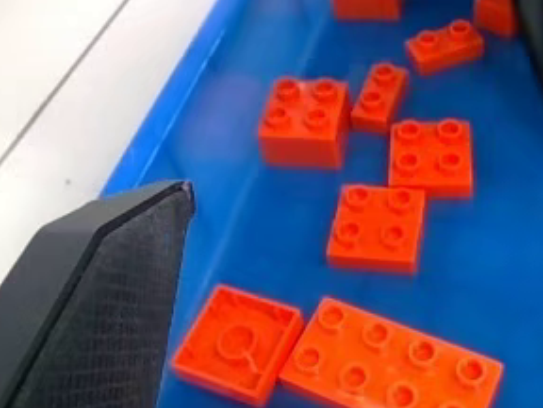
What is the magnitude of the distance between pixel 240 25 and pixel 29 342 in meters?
0.216

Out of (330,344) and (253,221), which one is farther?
(253,221)

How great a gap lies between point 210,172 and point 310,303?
5.5 centimetres

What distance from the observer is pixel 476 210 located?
0.839 ft

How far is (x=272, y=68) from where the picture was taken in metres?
0.296

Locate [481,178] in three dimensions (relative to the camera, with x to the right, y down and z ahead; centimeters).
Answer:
(7.6, -0.9, 26.4)

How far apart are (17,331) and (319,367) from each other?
16.2cm

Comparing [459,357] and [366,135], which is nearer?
[459,357]

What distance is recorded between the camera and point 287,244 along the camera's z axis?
0.264 meters

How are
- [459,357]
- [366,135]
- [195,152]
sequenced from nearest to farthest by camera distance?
[459,357]
[195,152]
[366,135]

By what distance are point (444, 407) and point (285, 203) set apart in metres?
0.100

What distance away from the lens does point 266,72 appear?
291 mm

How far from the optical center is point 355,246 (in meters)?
0.248

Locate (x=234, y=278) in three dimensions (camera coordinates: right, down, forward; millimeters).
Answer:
(-12, 25, 259)

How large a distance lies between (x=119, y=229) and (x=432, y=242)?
185 millimetres

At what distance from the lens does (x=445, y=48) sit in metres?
0.299

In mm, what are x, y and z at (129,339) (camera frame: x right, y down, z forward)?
(-15, 14, 81)

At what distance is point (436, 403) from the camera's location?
8.25 inches

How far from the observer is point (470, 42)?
11.69 inches

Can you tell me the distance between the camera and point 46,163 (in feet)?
1.051

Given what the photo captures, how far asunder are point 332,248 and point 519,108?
0.097 m

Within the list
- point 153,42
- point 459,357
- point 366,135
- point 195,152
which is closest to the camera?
point 459,357

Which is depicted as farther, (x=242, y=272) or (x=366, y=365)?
(x=242, y=272)
